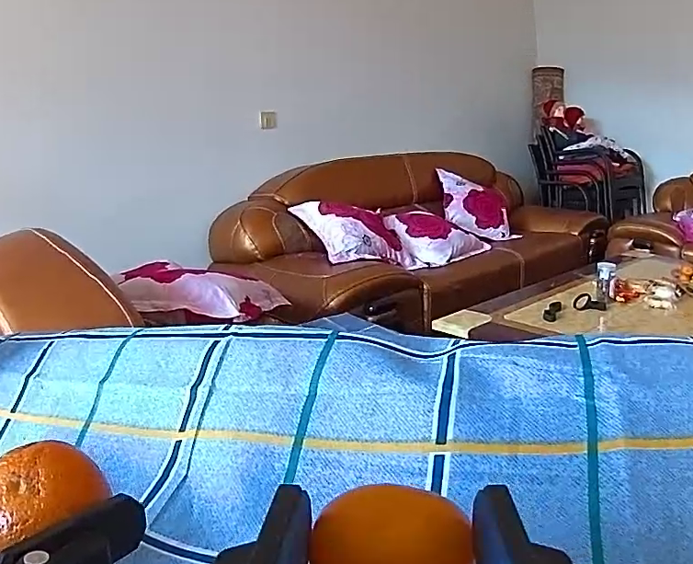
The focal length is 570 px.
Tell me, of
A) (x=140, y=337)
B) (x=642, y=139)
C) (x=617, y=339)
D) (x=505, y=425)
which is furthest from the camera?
(x=642, y=139)

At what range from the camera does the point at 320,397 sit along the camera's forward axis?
31.6 cm

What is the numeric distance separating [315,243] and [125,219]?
850 millimetres

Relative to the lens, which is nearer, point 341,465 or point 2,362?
point 341,465

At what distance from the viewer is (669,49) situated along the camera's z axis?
11.003ft

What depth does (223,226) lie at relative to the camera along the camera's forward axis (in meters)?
2.546

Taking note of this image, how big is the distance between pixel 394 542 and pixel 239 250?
2.391 meters

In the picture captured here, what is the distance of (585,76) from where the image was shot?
3893mm

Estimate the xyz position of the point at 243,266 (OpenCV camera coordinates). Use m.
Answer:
(-0.434, -0.070, 2.348)

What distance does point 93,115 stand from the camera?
2.181 meters

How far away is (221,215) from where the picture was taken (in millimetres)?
2608

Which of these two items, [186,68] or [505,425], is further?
[186,68]

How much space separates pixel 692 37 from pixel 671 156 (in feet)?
3.050

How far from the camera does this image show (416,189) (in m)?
3.018

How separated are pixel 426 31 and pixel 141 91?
1912 mm

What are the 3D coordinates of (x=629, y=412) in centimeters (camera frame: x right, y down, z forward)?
(14.7, 6.5, 26.1)

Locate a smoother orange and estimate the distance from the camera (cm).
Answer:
[391, 558], 10.2 cm

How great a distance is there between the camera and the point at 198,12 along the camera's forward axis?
2.413m

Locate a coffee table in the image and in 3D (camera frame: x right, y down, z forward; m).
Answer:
(619, 315), at (0.773, 0.079, 1.469)
